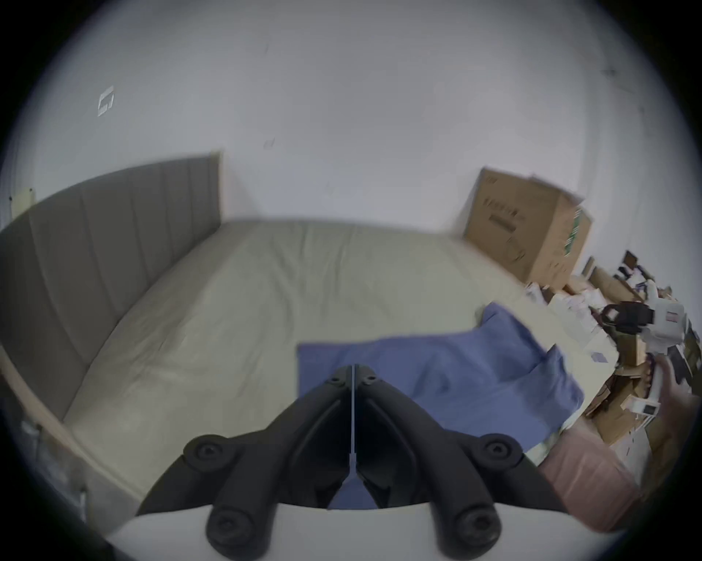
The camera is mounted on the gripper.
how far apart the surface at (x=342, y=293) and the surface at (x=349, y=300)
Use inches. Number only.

1.3

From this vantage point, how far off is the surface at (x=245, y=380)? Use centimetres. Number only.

30.2

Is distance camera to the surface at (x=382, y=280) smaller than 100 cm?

yes

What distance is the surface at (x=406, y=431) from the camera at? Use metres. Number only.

0.057

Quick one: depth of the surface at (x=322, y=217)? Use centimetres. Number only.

111.1

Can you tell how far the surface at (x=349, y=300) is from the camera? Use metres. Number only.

0.537

